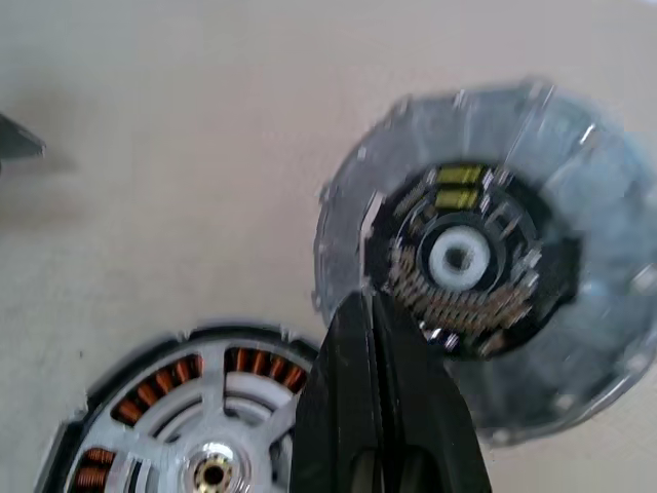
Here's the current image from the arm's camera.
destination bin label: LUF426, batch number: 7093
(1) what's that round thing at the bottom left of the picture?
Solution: a motor part with copper coils
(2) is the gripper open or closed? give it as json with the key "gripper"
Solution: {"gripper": "closed"}
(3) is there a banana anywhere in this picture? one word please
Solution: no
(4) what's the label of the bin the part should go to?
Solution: LUF426
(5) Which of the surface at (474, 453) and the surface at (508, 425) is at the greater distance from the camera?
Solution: surface at (508, 425)
